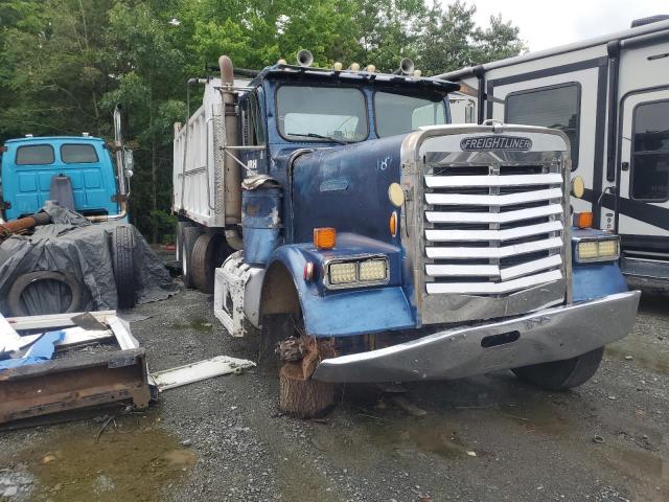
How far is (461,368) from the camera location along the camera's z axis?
3.14m

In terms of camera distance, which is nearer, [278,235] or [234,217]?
[278,235]

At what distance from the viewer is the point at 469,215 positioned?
3287 millimetres

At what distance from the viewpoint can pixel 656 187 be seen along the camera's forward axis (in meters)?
6.80

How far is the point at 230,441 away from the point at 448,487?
137 centimetres

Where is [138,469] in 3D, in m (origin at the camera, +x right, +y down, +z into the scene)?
(-1.12, 1.24, 3.25)

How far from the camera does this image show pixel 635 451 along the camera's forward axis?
3.45m

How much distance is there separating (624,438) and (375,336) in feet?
5.68

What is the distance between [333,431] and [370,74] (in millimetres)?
3109

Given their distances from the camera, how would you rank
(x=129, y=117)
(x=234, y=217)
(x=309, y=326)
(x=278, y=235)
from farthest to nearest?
1. (x=129, y=117)
2. (x=234, y=217)
3. (x=278, y=235)
4. (x=309, y=326)

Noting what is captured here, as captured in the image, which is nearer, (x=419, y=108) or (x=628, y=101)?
(x=419, y=108)

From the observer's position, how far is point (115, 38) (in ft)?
47.5

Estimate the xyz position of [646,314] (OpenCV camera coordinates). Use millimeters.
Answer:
(3819, 774, 6969)

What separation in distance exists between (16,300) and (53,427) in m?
2.98

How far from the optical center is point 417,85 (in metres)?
5.36

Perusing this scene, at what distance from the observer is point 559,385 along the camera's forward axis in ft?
14.0

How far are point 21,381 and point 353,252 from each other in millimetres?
2331

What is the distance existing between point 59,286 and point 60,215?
1.68 m

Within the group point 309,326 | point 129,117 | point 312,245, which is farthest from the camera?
point 129,117

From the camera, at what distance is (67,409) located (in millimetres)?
3752

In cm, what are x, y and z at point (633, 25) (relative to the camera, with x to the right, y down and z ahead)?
(375, -282, 713)

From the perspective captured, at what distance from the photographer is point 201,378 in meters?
4.65

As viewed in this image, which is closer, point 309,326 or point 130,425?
point 309,326
